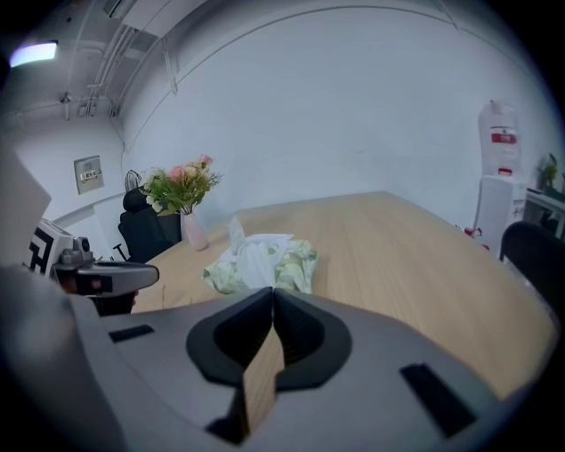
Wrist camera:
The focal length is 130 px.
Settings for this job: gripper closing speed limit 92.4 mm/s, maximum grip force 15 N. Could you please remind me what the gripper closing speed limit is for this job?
The gripper closing speed limit is 92.4 mm/s.
Say the depth of the wipe at pixel x=249, y=258. [centimeters] No need to be exact.
17
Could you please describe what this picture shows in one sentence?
A wide-angle view past a grey and black gripper shows a light wooden table in a white-walled room, with a soft pack of white tissues or wipes and a vase of flowers on it.
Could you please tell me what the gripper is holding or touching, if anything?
The gripper does not appear to be holding anything.
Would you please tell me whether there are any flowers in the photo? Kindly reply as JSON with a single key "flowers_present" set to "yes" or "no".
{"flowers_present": "yes"}
